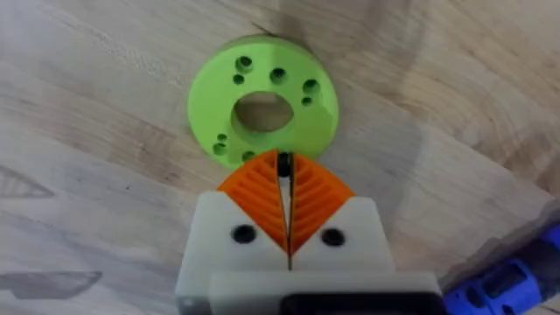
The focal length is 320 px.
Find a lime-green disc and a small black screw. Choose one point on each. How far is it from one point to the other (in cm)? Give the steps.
Lime-green disc: pixel (261, 64), depth ≈ 17.1 cm
Small black screw: pixel (243, 232), depth ≈ 14.8 cm
Gap in the image plane ≈ 8.4 cm
Depth gap = 17.1 − 14.8 = 2.3 cm
Total distance = √(gap in the image plane² + depth gap²) = √(8.4² + 2.3²) = 8.7 cm
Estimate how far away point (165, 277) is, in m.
0.309
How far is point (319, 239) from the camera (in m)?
0.144
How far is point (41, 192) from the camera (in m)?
0.248
